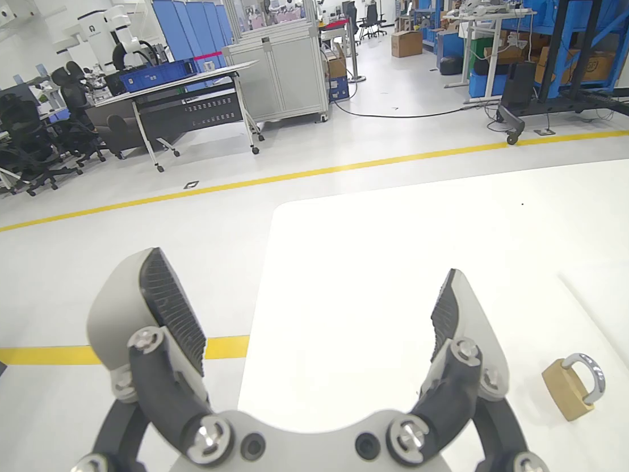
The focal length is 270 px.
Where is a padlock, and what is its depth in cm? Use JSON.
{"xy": [569, 389], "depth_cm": 21.1}
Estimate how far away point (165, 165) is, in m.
2.989
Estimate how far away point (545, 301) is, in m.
0.297
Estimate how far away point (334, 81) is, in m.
3.386
